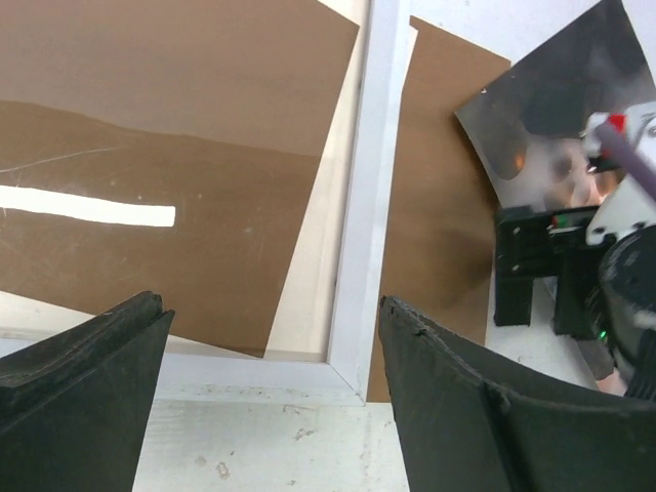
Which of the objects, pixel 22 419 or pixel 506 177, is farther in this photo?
pixel 506 177

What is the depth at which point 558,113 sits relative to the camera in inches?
17.75

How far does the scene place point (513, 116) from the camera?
1.374 ft

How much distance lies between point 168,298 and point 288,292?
0.081 m

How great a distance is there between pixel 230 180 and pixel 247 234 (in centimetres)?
3.7

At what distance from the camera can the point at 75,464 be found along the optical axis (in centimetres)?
8.2

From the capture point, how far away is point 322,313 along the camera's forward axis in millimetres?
316

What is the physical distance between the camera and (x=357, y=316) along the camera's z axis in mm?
297

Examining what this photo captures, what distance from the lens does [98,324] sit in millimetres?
104

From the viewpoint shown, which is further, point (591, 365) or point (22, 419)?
point (591, 365)

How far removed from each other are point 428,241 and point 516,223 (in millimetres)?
85

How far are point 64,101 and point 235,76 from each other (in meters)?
0.107

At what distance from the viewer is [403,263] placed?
13.91 inches

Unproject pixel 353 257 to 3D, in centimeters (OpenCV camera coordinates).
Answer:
(1.7, 0.8, 31.2)

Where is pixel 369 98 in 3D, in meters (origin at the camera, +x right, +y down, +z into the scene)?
(0.029, -0.105, 0.324)

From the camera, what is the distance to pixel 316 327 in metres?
0.313

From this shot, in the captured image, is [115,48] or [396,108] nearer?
[115,48]
